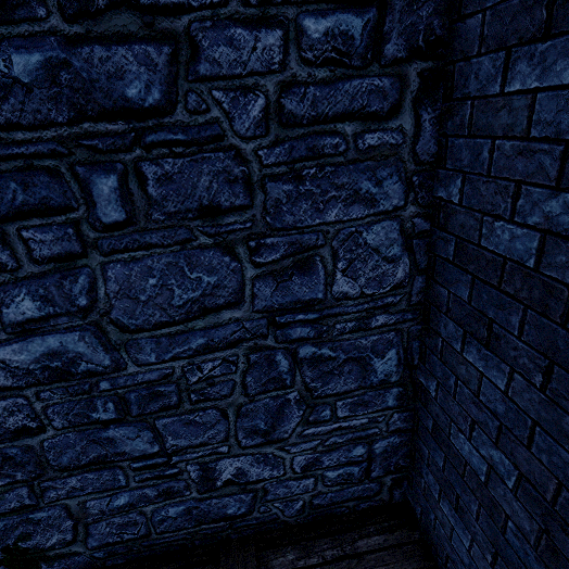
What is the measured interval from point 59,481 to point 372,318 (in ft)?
9.21

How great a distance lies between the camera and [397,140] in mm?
2133

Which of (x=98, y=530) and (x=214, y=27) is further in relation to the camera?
(x=98, y=530)

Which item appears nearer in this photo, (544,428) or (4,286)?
(544,428)

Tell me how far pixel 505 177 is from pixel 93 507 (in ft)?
12.5

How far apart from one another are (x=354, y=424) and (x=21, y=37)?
3379mm

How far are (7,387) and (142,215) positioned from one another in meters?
1.57

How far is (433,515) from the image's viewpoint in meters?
3.10

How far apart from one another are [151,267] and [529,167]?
2.05 meters

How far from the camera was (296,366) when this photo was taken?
2.70 meters

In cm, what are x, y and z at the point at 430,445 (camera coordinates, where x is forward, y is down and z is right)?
(294, 132, 118)

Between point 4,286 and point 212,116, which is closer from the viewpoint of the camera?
point 212,116

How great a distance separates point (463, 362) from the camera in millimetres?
2324

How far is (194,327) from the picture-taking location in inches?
94.1

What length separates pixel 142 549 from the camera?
3247mm

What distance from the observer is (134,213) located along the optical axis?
6.57 ft

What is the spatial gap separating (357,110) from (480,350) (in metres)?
1.58

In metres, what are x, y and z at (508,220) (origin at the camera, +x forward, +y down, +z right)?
(1.77, -0.31, 1.09)

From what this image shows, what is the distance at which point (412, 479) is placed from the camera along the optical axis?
342 centimetres

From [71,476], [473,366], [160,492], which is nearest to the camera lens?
[473,366]

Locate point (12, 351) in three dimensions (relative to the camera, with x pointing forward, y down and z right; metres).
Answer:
(2.20, 0.44, -1.80)

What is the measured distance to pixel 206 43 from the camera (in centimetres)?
174

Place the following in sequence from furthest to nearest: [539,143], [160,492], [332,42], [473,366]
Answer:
1. [160,492]
2. [473,366]
3. [332,42]
4. [539,143]
